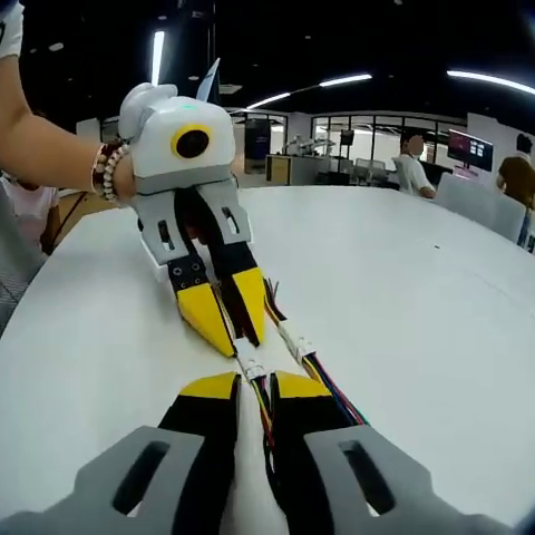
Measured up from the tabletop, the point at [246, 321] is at 1.6 centimetres.
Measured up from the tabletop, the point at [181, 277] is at 4.2 centimetres.
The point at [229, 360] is 0.0 centimetres above the tabletop.
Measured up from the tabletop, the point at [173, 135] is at 12.7 centimetres.
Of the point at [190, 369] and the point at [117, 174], the point at [117, 174] is higher.
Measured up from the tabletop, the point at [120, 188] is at 9.0 centimetres.
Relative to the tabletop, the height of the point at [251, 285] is 3.2 centimetres.
